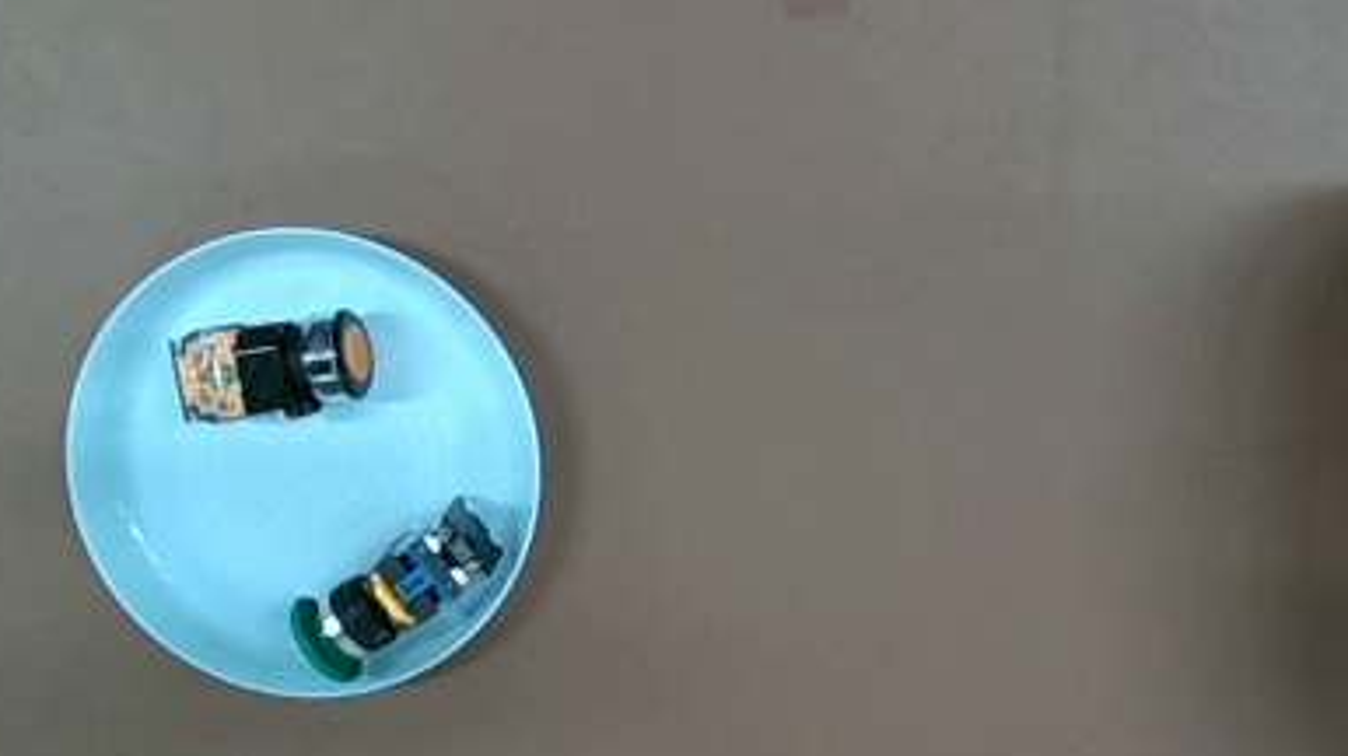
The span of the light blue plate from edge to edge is 19cm.
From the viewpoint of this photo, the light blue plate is 54cm away.
